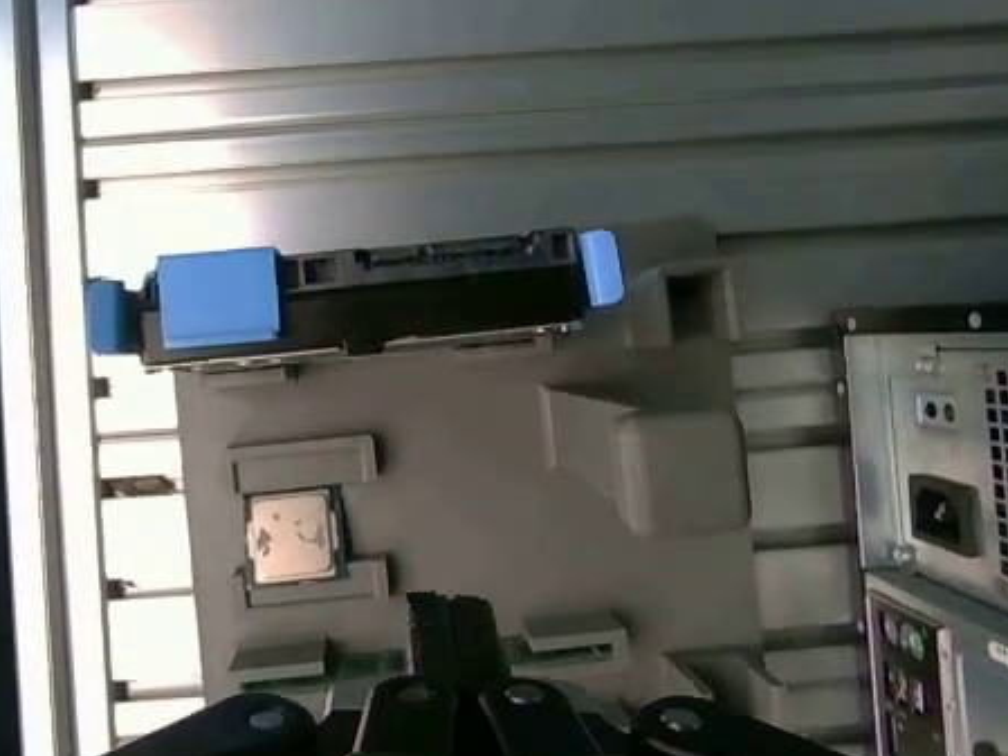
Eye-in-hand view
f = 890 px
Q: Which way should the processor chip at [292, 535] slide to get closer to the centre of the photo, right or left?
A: right
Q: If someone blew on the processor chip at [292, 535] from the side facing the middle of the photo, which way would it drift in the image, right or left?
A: left
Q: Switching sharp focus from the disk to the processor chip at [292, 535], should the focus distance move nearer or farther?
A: farther
